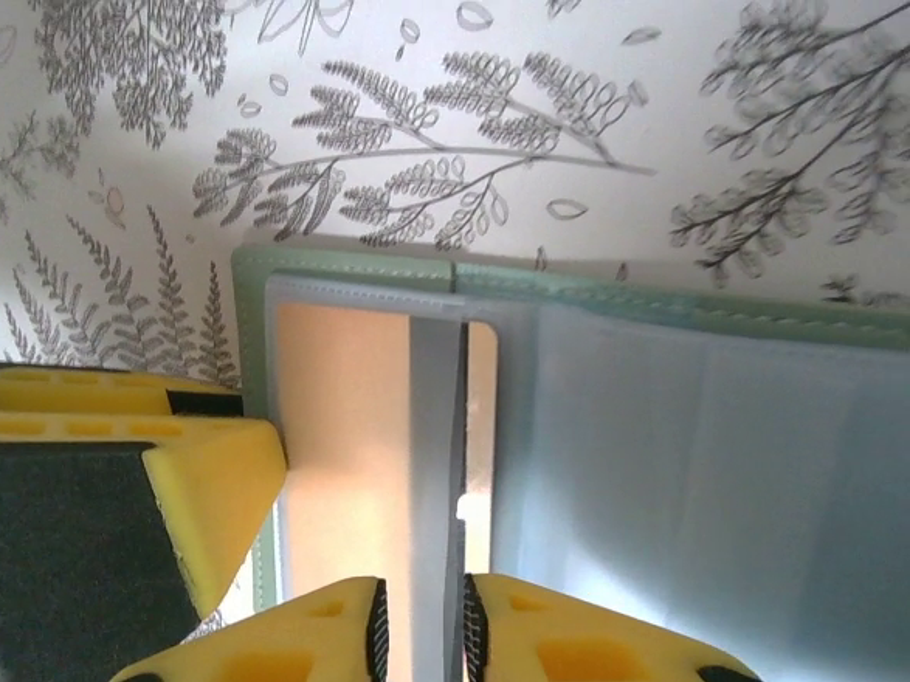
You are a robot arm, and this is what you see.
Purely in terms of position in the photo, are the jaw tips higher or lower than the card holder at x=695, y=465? In the photo, the jaw tips appear lower than the card holder at x=695, y=465.
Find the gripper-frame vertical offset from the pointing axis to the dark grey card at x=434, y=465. Looks like 2 mm up.
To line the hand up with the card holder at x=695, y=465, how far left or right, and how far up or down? Slide 43 mm right and 18 mm up.
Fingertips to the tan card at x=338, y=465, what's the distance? 51 mm away.
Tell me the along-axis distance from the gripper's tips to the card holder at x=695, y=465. It's 10 mm.
